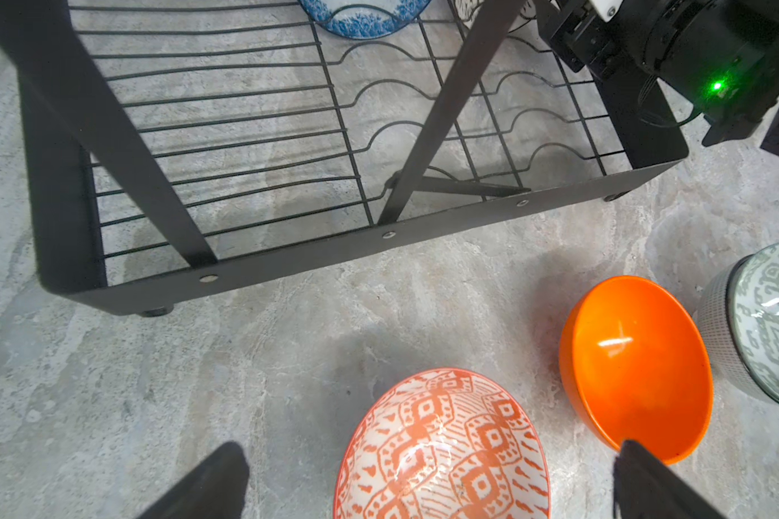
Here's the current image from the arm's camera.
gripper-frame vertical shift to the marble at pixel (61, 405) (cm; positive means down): 7.7
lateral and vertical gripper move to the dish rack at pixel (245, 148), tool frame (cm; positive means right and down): [-12.8, -2.2]
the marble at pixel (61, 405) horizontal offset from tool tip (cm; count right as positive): -19.6
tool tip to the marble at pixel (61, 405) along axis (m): 0.086
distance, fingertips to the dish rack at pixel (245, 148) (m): 0.247
